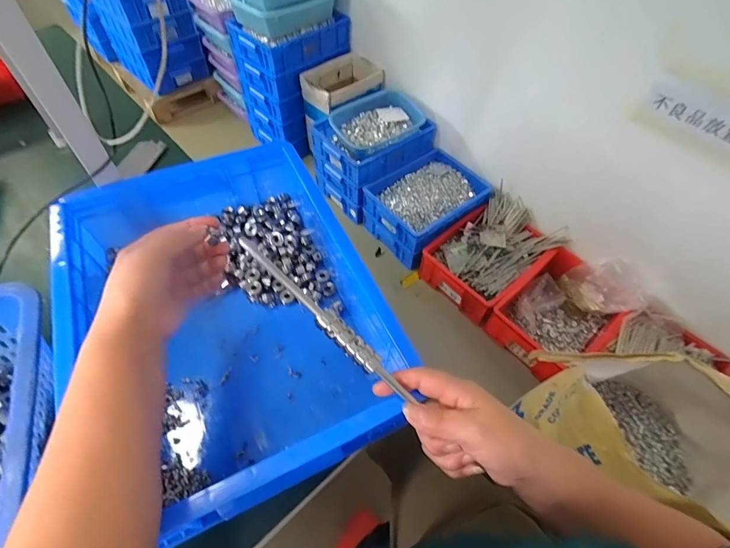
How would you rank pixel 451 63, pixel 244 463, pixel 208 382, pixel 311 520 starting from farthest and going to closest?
pixel 451 63
pixel 311 520
pixel 208 382
pixel 244 463

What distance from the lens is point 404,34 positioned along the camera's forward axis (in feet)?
5.134

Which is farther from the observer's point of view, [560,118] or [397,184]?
[397,184]

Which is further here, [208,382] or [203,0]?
[203,0]

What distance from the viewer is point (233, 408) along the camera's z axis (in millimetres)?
440

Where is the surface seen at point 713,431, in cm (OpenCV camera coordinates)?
(72.4, 32.6, 80.5)

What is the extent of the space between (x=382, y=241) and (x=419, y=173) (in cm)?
32.8

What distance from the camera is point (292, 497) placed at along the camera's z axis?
392 millimetres

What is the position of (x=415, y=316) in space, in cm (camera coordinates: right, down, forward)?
(19.0, 16.0, 146.7)

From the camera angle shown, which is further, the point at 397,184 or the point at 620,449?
the point at 397,184

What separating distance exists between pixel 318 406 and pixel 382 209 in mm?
1110

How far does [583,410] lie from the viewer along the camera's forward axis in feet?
2.241

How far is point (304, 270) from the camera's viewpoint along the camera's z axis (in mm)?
529

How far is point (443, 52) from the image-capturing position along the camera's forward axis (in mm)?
1465

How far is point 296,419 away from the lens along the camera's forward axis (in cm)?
43.1

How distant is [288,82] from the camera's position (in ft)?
5.282

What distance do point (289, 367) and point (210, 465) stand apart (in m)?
0.128

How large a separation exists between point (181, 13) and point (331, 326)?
208.0 cm

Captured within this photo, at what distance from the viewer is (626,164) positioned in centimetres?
115.2

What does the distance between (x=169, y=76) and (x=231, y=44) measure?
1.622ft

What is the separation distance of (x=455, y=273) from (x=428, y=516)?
94.4cm

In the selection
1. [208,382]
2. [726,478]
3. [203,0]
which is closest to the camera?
[208,382]

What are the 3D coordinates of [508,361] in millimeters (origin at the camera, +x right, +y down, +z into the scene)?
(489, 298, 1321)
